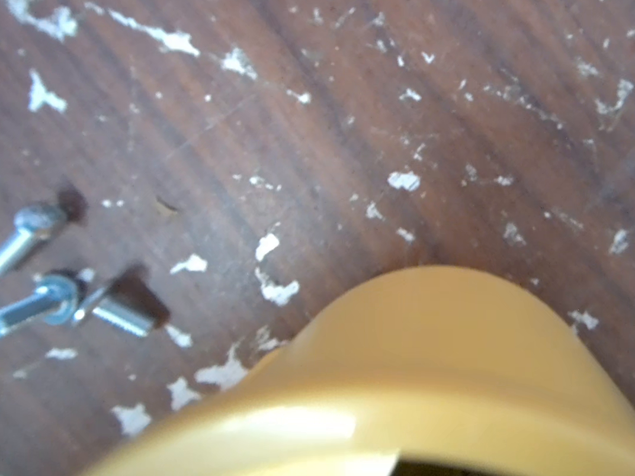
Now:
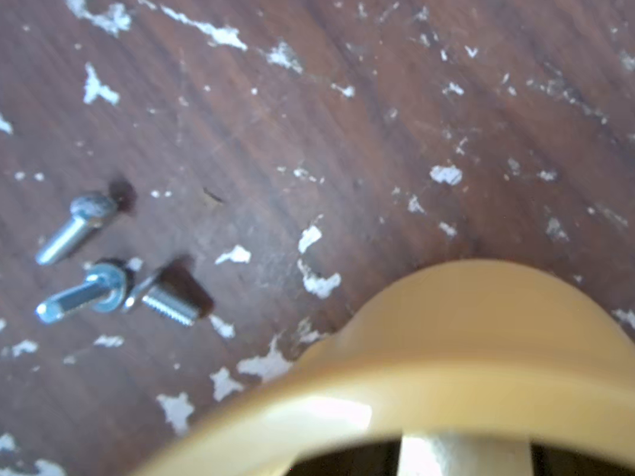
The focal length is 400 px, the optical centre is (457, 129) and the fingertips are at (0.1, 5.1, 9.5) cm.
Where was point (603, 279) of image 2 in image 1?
[559, 282]
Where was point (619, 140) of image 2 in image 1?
[574, 145]
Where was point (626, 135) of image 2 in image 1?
[581, 140]
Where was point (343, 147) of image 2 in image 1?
[300, 154]
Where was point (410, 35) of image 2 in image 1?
[366, 41]
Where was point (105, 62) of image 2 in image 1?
[50, 68]
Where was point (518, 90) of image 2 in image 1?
[475, 96]
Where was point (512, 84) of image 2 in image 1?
[469, 90]
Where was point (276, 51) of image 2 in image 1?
[230, 57]
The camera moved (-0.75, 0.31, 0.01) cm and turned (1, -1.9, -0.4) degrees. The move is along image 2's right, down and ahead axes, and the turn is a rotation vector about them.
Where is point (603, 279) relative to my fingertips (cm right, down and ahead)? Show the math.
Match in image 1: (559, 282)
Lens distortion: small
With the camera's turn undone = (559, 282) rotated by (-1, 1.9, 0.4) degrees = (573, 292)
Disparity in x = 573 - 603 = -30 px
Pixels from centre = 573 - 457 = 116 px
Depth = (focal length * move right - pixels from centre * move ahead) / disparity = (400 * (-0.75) - 116 * 0.01) / (-30) = (-300 - 1.16) / (-30) = -301.16 / (-30) = 10.0 cm
Right of the camera ≈ 3.7 cm
Down from the camera ≈ 3.5 cm
Offset = (right, down, depth) - fingertips = (3.7, 3.5, 10.0) - (0.1, 5.1, 9.5) = (3.6, -1.6, 0.5) cm
Would closing now pinch that exact spot? maybe
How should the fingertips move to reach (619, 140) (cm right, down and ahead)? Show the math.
Match in image 1: (574, 145)
Lens distortion: small
With the camera's turn undone = (574, 145) rotated by (-1, 1.9, 0.4) degrees = (589, 153)
Disparity in x = 589 - 619 = -30 px
Pixels from centre = 589 - 457 = 132 px
Depth = (focal length * move right - pixels from centre * move ahead) / disparity = (400 * (-0.75) - 132 * 0.01) / (-30) = (-300 - 1.32) / (-30) = -301.32 / (-30) = 10.0 cm
Right of the camera = (x - centre x) * depth / focal length = (619 - 457) * 10.0 / 400 = 4.0 cm
Down from the camera = (y - centre y) * depth / focal length = (140 - 129) * 10.0 / 400 = 0.3 cm
Offset = (right, down, depth) - fingertips = (4.0, 0.3, 10.0) - (0.1, 5.1, 9.5) = (3.9, -4.8, 0.5) cm
Would closing now pinch that exact spot? no
